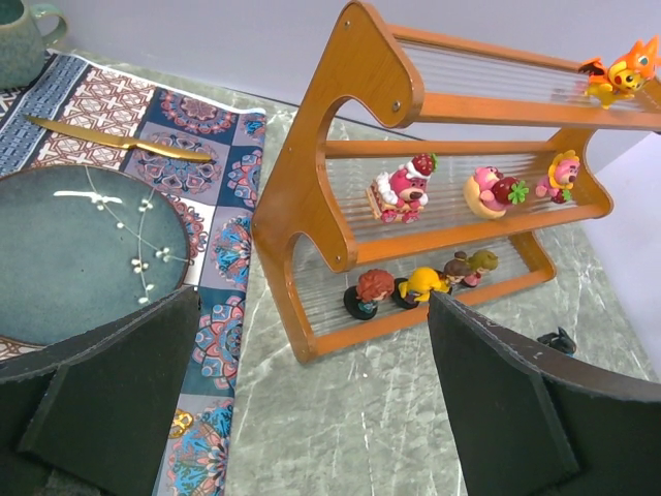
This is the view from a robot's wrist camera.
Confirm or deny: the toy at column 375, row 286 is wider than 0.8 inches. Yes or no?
yes
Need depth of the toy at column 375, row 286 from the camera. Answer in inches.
18.2
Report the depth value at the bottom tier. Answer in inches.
28.2
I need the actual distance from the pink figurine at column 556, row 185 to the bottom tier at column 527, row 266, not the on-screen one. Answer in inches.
8.6
